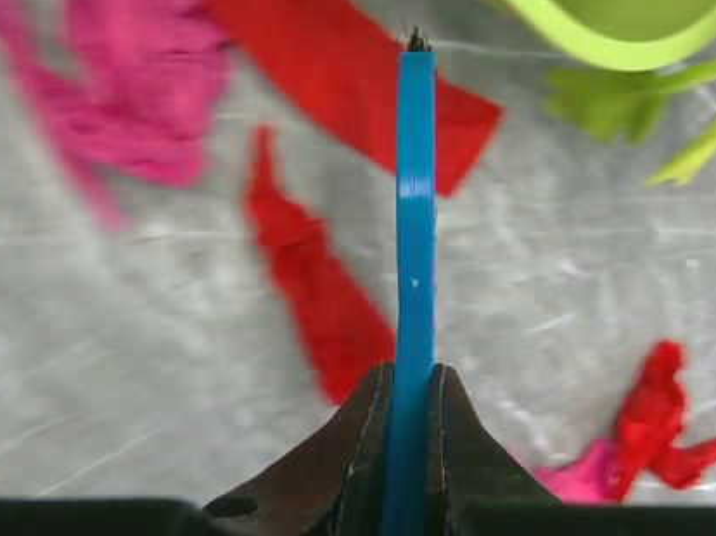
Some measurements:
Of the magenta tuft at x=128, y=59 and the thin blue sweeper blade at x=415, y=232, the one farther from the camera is the magenta tuft.
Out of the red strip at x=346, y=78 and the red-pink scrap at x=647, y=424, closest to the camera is the red strip.
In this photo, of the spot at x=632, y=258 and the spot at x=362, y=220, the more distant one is the spot at x=632, y=258.
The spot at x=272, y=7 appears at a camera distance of 23 cm.
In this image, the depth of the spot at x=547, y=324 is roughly 32 cm.
